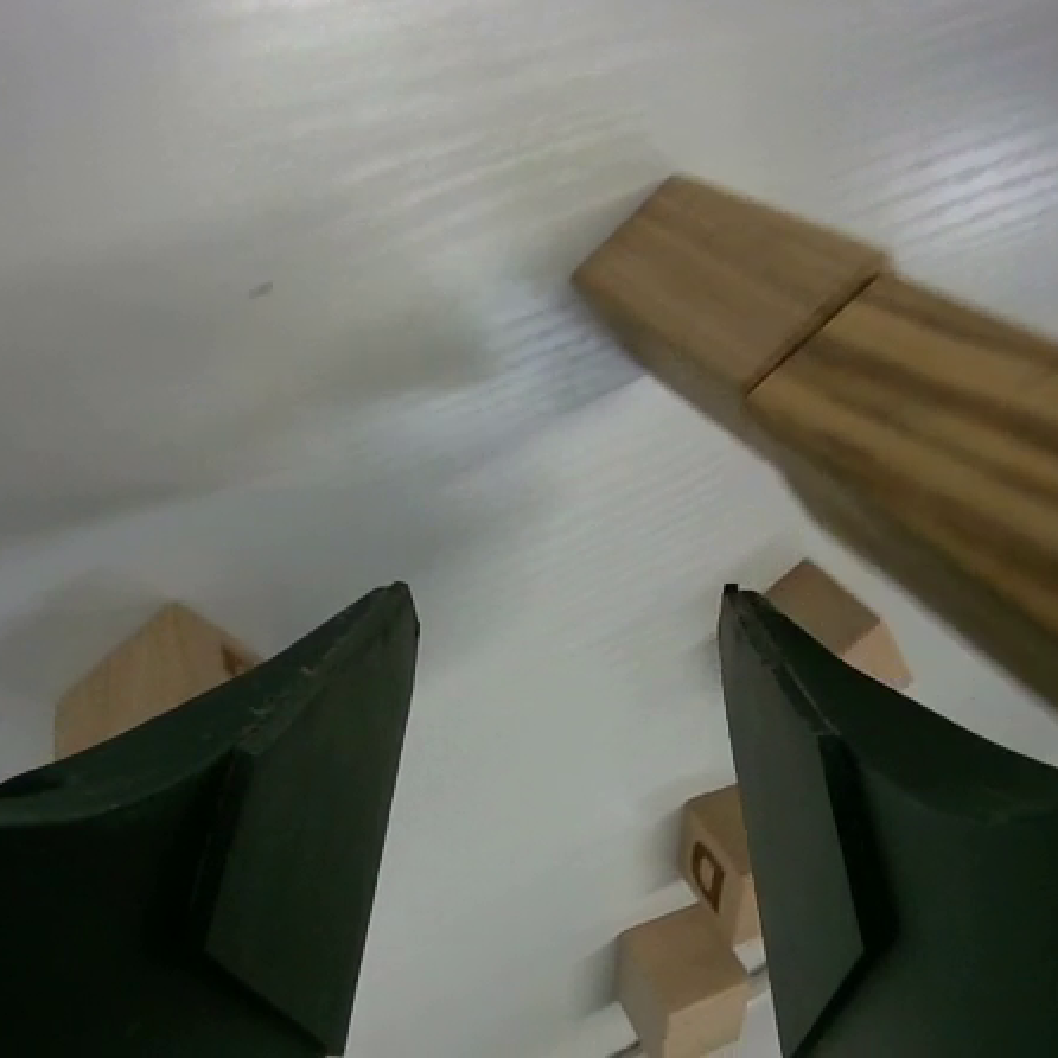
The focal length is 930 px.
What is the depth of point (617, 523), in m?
0.210
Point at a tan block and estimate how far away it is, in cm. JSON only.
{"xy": [682, 985], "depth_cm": 27.0}
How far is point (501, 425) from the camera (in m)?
0.186
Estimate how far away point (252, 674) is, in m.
0.103
